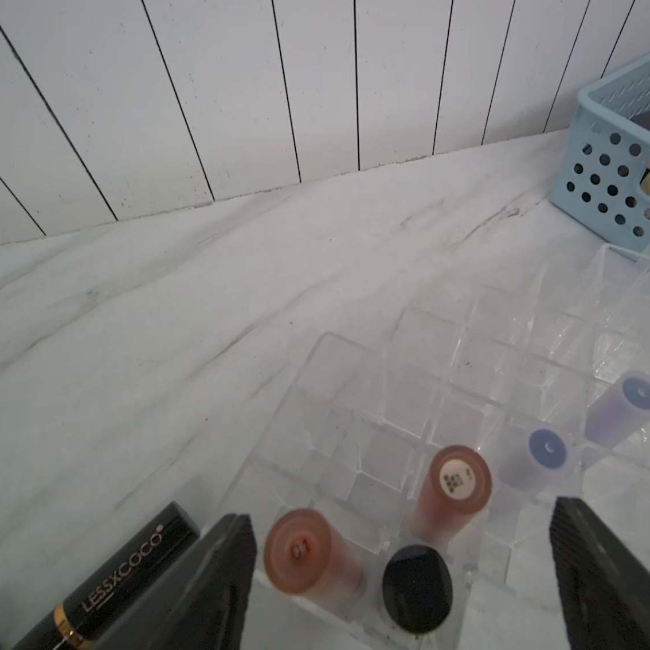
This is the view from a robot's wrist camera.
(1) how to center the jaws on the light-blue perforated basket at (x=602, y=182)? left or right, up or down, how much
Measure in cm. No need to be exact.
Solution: 16 centimeters right; 4 centimeters up
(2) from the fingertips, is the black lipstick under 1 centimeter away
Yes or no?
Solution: no
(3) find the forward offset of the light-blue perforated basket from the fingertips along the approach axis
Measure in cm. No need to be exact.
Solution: 22 centimeters
